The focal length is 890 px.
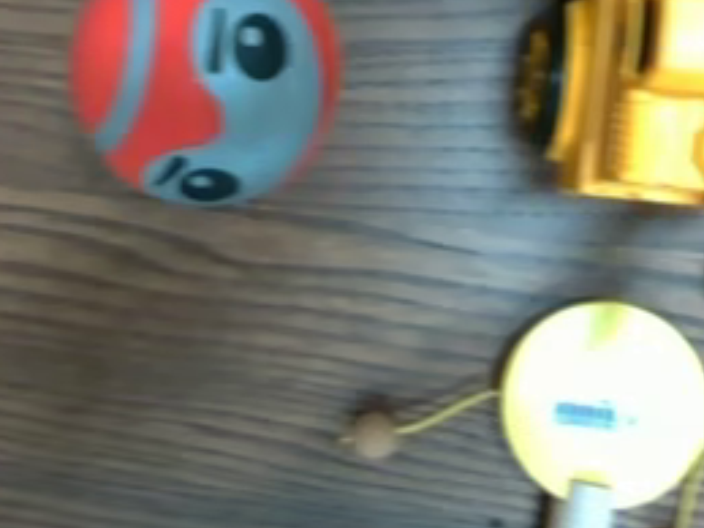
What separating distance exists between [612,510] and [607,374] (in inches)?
1.29

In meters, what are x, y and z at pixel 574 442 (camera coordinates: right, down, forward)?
(0.054, 0.043, 0.219)

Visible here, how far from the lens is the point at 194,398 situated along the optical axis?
231 mm

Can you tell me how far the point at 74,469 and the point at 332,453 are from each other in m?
0.067

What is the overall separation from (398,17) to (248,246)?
7.0 centimetres

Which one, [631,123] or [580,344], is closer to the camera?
[631,123]

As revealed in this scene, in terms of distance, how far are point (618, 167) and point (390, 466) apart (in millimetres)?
102

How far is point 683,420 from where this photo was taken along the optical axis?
21.8 cm

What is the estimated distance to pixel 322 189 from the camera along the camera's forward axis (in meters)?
0.226

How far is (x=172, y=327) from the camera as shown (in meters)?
0.229

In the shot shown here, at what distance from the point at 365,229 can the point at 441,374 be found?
4.2 cm

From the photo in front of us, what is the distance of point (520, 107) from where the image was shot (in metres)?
0.221

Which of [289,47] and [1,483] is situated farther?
[1,483]

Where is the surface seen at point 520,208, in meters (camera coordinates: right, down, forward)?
(0.043, -0.014, 0.225)

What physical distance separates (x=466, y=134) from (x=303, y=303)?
60 millimetres

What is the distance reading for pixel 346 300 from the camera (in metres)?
0.228

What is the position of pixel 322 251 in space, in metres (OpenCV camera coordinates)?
(-0.008, -0.003, 0.227)

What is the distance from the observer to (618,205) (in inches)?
8.83

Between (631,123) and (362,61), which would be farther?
(362,61)

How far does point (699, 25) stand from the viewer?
15.6cm

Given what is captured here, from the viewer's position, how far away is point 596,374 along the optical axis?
0.218 metres
